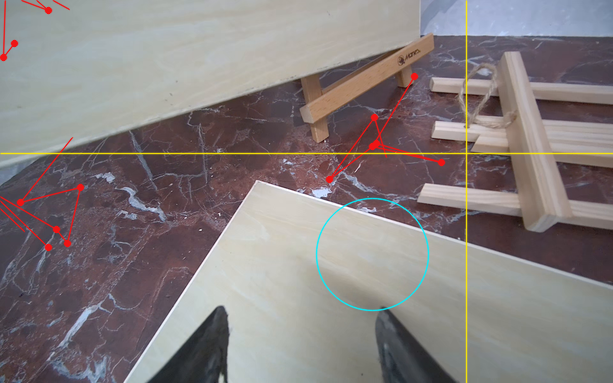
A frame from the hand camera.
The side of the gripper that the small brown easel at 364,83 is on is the right.
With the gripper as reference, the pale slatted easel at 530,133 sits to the right.
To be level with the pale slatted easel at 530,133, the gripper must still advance 0.128 metres.
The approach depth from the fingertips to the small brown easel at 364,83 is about 0.219 metres.
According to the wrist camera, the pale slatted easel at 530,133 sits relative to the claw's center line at 0.048 metres up.
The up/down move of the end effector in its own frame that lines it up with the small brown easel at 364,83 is 0.082 metres up.
